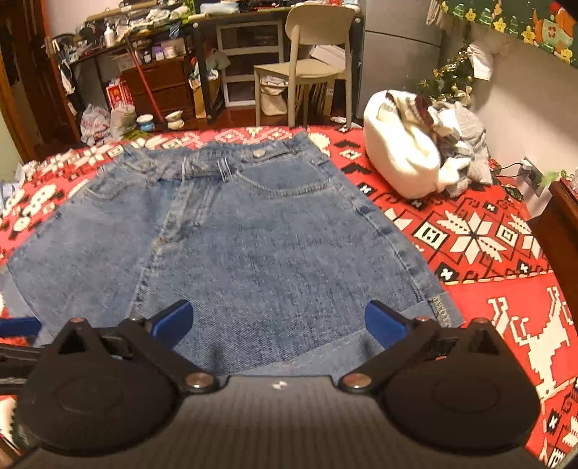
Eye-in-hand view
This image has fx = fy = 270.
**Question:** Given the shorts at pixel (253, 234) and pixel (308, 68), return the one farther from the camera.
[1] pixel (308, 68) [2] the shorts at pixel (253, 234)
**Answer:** 1

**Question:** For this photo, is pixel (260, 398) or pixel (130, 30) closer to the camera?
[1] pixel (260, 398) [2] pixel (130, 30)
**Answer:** 1

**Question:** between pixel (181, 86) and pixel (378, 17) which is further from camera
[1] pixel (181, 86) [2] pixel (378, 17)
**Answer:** 1

